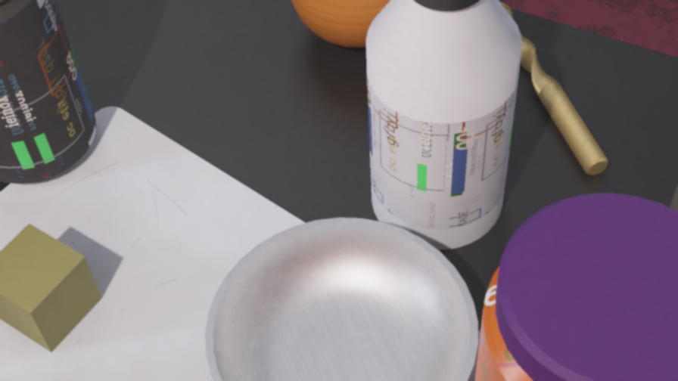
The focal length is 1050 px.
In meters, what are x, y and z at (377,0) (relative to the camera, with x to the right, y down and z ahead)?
(0.018, -0.088, 0.486)

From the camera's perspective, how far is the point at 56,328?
0.42 metres

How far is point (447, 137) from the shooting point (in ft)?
1.29

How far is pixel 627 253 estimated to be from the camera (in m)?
0.29

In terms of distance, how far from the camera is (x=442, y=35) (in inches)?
14.53

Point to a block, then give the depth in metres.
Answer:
[45,287], 0.412 metres

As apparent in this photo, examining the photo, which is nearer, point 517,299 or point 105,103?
point 517,299

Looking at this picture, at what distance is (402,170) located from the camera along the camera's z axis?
417 mm

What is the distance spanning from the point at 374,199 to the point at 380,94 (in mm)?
76

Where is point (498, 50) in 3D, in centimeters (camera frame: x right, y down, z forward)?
(5.7, -5.0, 37.8)

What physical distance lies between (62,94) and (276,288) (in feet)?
0.42

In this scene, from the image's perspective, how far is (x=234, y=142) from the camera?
0.49 metres

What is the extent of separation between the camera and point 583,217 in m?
0.30

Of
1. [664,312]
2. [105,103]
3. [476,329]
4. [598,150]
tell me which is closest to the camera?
[664,312]

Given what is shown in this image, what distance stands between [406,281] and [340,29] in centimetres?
13.5

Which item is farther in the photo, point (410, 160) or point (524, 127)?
point (524, 127)

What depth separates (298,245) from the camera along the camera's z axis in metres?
0.43

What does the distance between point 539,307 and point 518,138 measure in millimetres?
217
